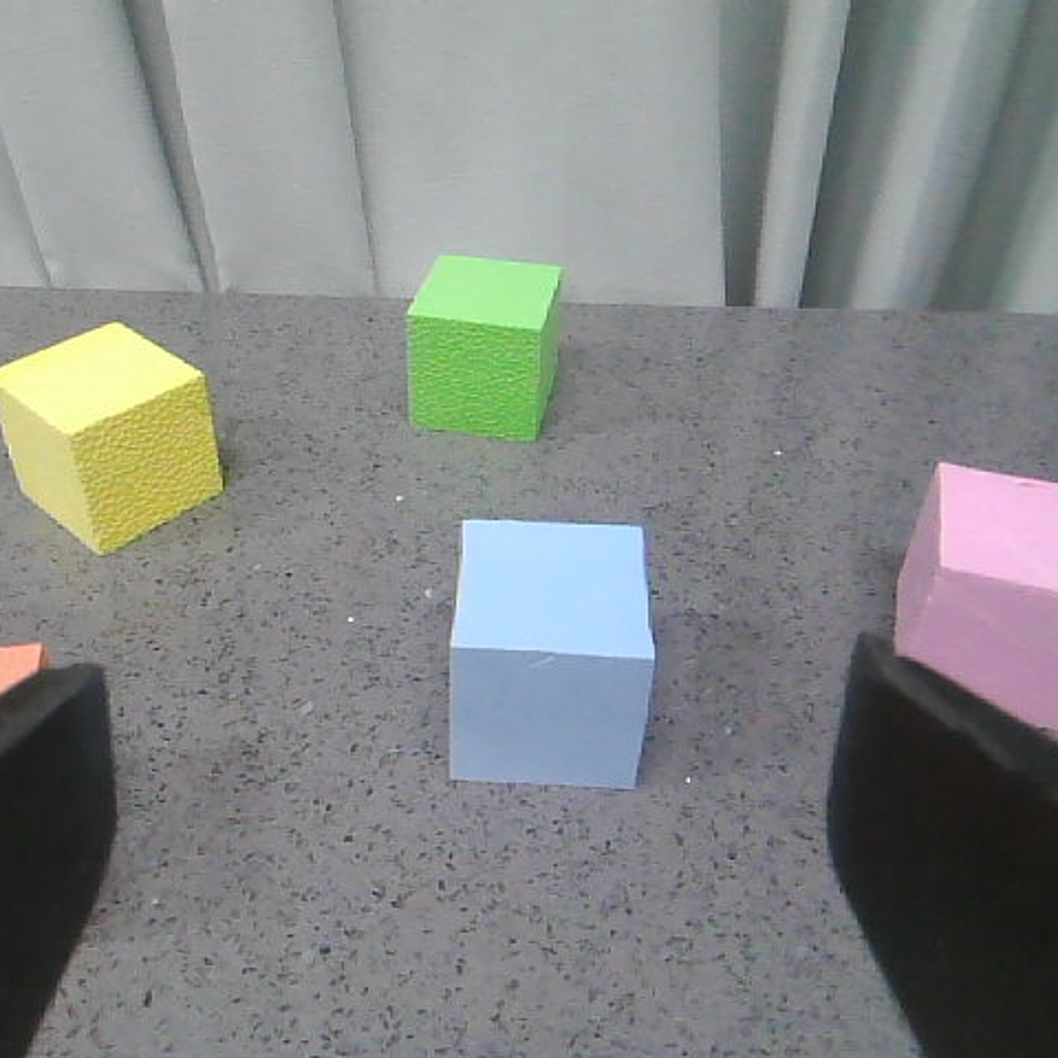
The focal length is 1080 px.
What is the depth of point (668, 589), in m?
0.42
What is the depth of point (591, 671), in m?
0.31
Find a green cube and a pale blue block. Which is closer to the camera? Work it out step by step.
Green cube: at (481, 320), depth ≈ 46.6 cm
Pale blue block: at (549, 640), depth ≈ 31.4 cm
Compare the depths: 31.4 < 46.6
Answer: pale blue block
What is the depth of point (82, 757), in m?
0.09
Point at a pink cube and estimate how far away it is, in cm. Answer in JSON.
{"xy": [1026, 600], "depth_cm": 33.9}
